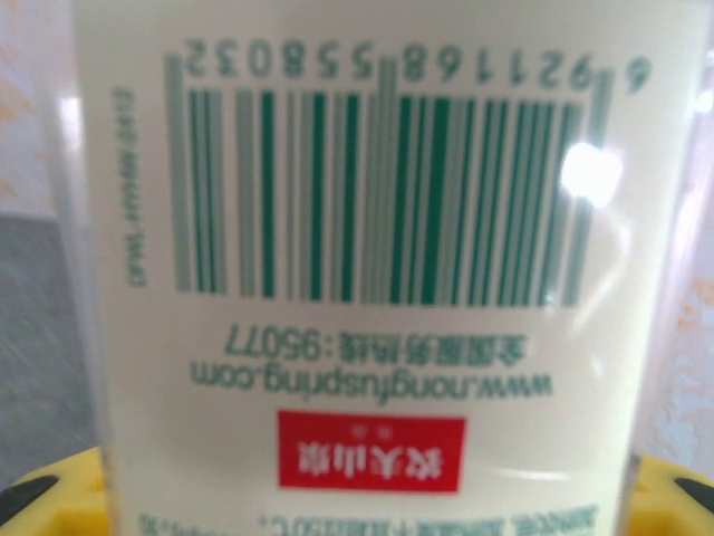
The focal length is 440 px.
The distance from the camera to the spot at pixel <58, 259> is 22 inches.
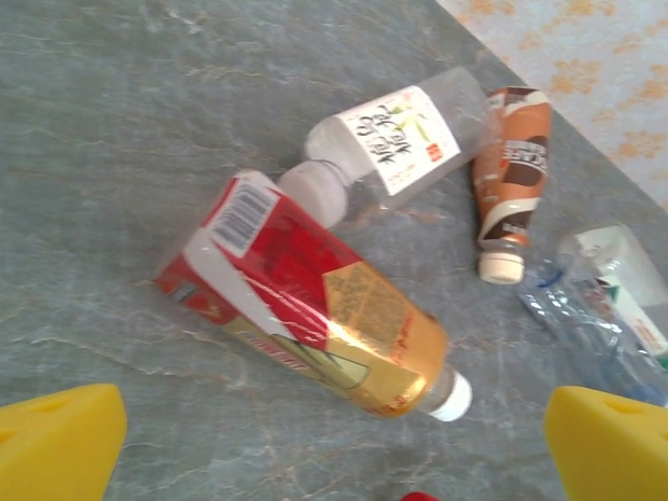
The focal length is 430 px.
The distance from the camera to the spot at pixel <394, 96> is 11 inches.
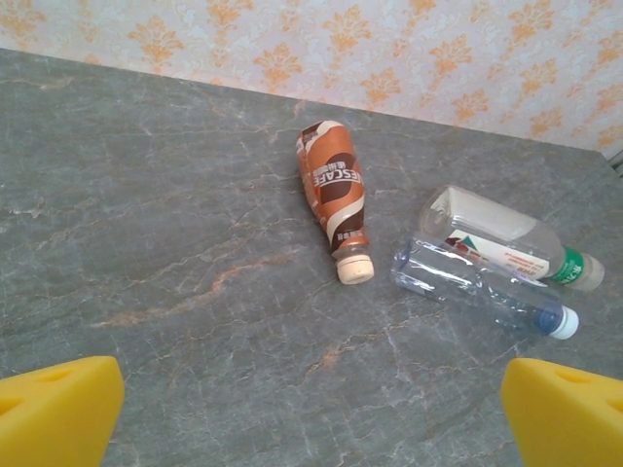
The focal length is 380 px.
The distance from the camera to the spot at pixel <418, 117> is 22 inches.
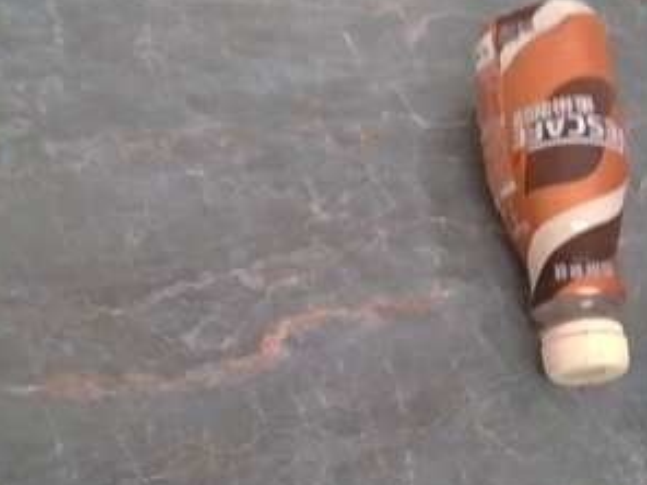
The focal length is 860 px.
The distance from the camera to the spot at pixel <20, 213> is 13 inches.
